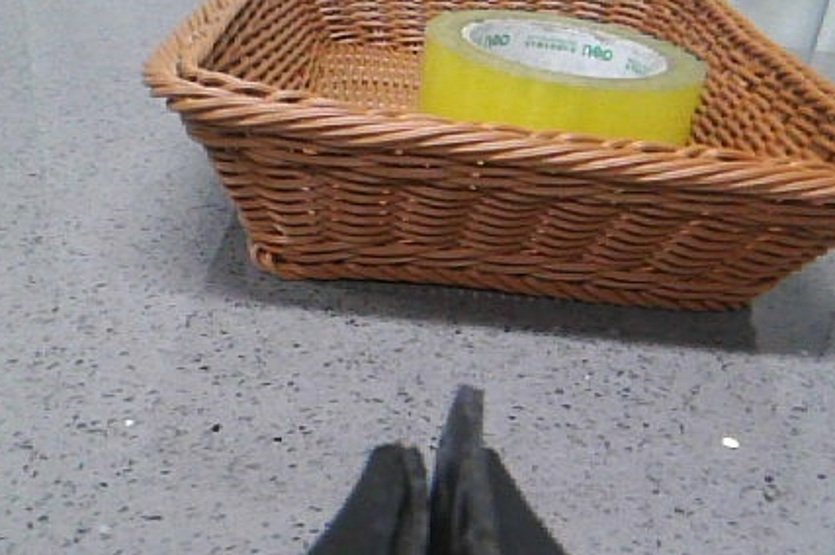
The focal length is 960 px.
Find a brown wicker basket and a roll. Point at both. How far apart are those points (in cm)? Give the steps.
Brown wicker basket: pixel (352, 192), depth ≈ 28.1 cm
Roll: pixel (640, 85), depth ≈ 34.2 cm
Offset in the image plane ≈ 10.7 cm
Depth offset = 34.2 - 28.1 = 6.1 cm
Straight-line distance = √(offset in the image plane² + depth offset²) = √(10.7² + 6.1²) = 12.3 cm
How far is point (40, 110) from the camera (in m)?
0.426
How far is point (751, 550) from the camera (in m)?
0.226
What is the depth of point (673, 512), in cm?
23.4
